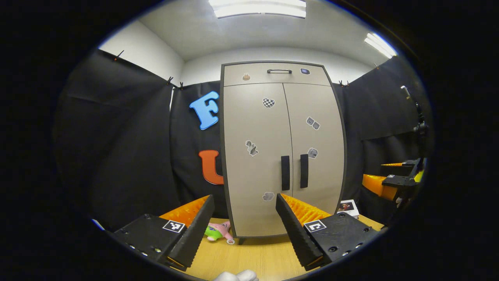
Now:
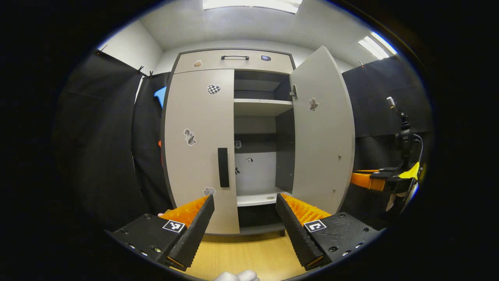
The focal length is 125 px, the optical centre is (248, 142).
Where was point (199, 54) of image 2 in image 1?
[244, 66]
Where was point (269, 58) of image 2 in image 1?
[307, 71]
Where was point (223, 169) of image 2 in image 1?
[286, 176]
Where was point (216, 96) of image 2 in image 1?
[272, 109]
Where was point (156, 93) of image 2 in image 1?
[191, 105]
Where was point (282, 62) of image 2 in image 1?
[319, 75]
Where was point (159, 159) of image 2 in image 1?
[200, 169]
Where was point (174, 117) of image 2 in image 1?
[234, 129]
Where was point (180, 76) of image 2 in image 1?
[231, 89]
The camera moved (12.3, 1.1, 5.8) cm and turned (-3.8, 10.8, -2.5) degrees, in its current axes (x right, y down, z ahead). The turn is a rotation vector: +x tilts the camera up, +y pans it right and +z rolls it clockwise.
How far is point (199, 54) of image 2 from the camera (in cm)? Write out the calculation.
Same point in image 1: (244, 66)
Lens distortion: too large to triangulate
Depth by eye ≈ 38.7 cm
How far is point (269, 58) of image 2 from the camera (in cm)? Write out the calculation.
Same point in image 1: (307, 71)
Lens distortion: too large to triangulate
Depth by eye ≈ 43.2 cm
